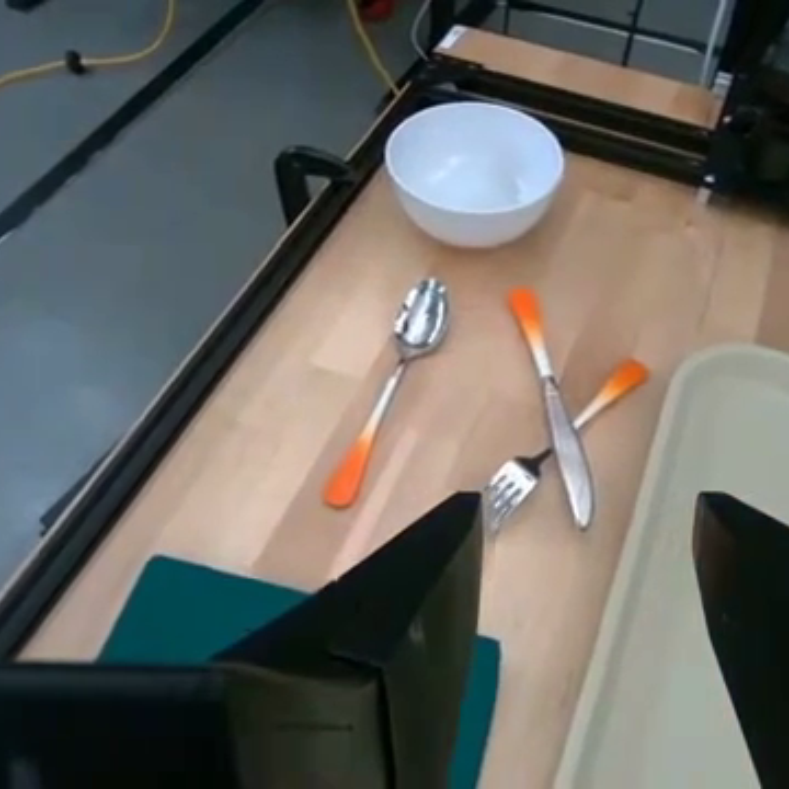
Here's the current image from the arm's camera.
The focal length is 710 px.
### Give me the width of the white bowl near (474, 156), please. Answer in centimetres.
14.6 centimetres

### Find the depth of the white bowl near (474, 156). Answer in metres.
0.635 metres

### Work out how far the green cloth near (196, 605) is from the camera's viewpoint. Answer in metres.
0.435 metres

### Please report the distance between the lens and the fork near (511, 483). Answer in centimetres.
48.8 centimetres

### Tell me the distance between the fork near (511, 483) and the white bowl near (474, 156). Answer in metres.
0.313 metres

